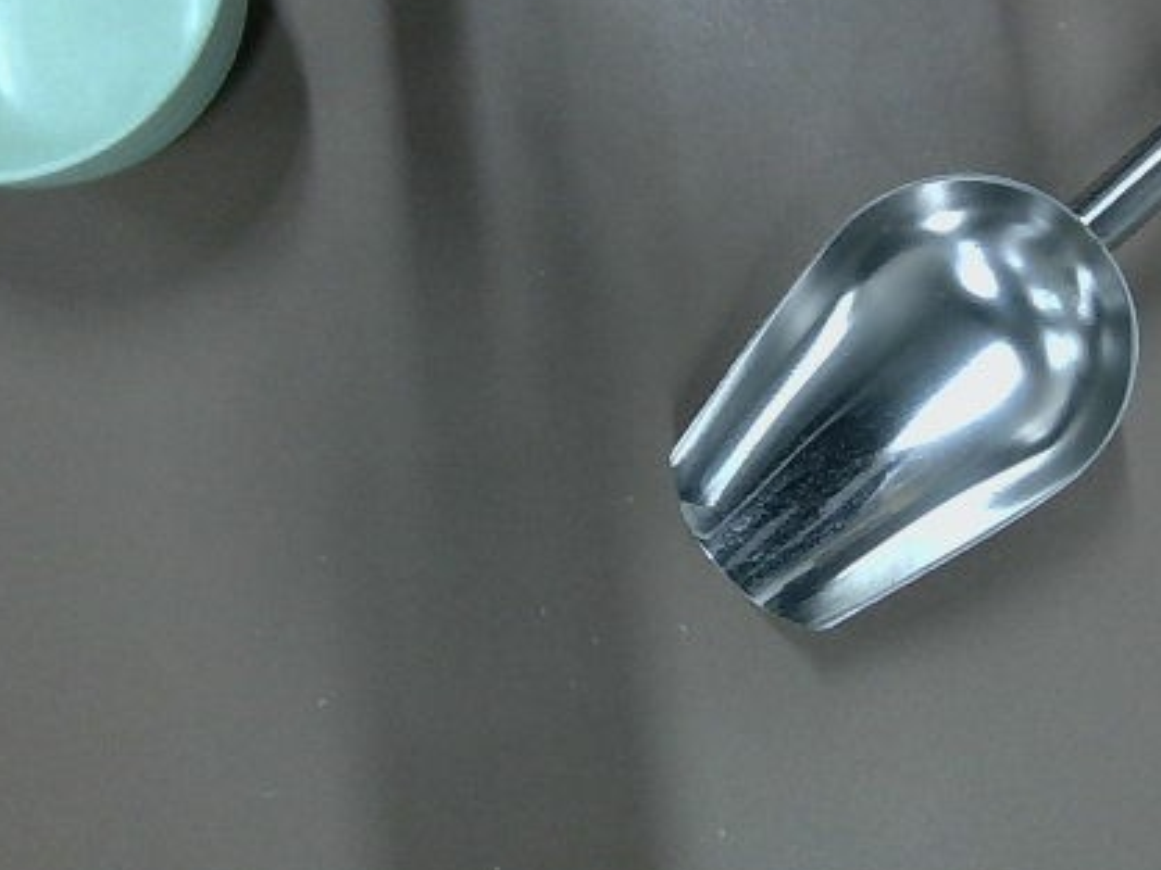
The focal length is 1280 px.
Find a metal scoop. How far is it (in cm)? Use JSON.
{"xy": [942, 368], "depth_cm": 37.3}
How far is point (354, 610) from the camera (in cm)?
40.2
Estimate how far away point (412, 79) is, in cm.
41.6
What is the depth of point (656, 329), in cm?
40.5
